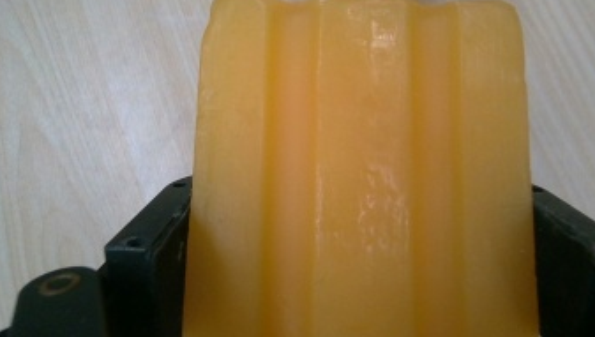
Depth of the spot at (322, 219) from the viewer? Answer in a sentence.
The camera is separated from the spot at (322, 219) by 7.4 centimetres.
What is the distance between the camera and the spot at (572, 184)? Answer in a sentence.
Looking through the camera, the spot at (572, 184) is about 15.5 centimetres away.
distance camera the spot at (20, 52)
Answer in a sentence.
The range from the camera to the spot at (20, 52) is 17.2 centimetres.
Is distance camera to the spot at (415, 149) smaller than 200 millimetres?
Yes.
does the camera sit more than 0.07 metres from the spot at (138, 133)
Yes.
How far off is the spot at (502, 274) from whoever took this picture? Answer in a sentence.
The depth of the spot at (502, 274) is 7.3 centimetres.
